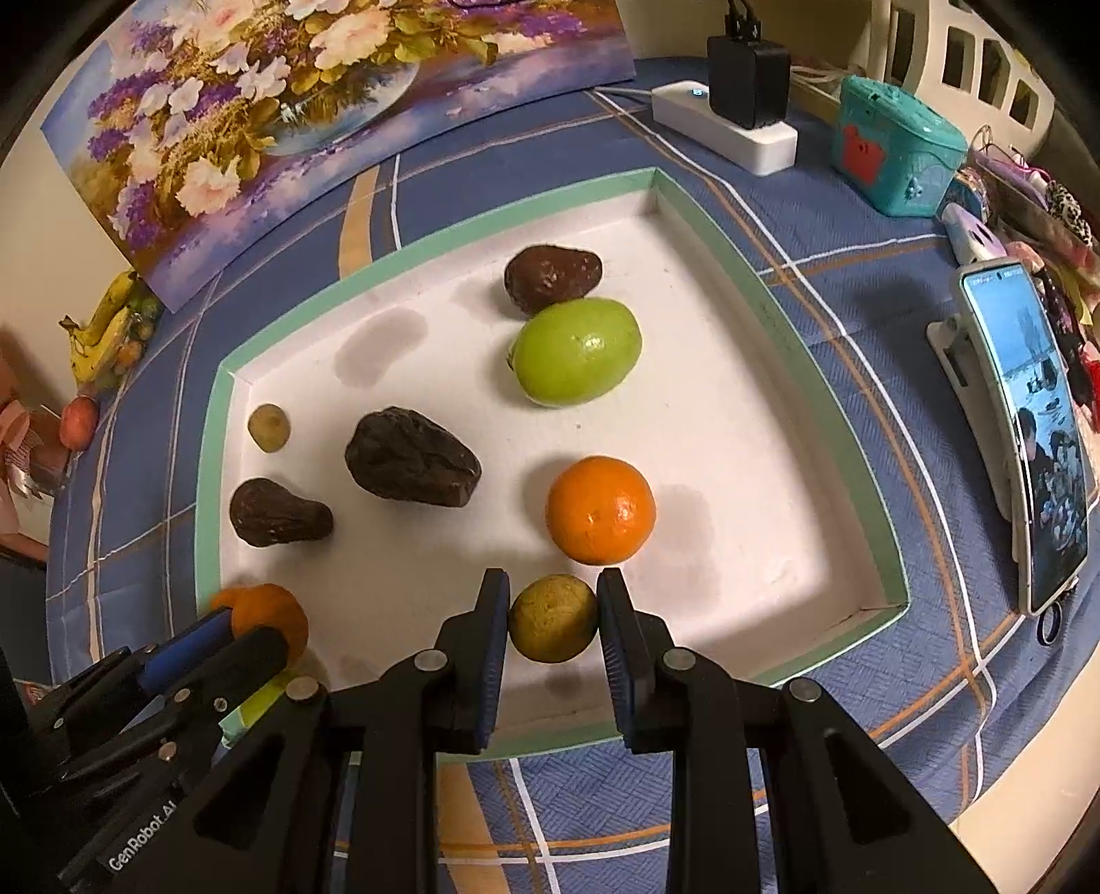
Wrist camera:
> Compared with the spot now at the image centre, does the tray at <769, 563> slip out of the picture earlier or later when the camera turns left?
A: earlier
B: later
A
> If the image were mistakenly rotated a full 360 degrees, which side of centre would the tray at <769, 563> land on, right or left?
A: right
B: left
A
